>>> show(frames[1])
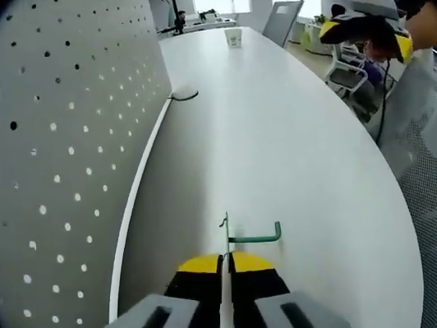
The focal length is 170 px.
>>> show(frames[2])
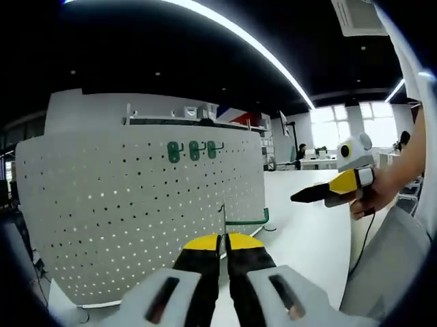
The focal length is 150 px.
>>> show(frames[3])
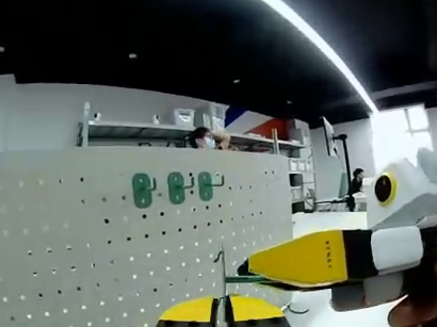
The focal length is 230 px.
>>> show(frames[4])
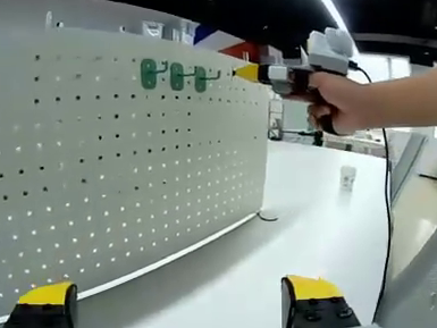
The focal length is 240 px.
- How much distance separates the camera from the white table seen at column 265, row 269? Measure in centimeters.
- About 39.4 centimeters
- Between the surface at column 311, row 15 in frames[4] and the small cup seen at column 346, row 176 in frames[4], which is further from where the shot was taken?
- The surface at column 311, row 15 in frames[4]
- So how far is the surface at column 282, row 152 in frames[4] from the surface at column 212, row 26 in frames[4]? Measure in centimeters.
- About 325.3 centimeters
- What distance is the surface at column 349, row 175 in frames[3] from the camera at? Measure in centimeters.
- About 201.6 centimeters
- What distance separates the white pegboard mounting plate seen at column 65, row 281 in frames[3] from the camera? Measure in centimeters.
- About 18.9 centimeters
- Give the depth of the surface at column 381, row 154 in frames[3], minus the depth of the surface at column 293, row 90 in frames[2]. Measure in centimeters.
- 88.9 centimeters
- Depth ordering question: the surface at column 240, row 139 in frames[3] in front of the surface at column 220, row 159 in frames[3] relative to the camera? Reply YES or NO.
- NO
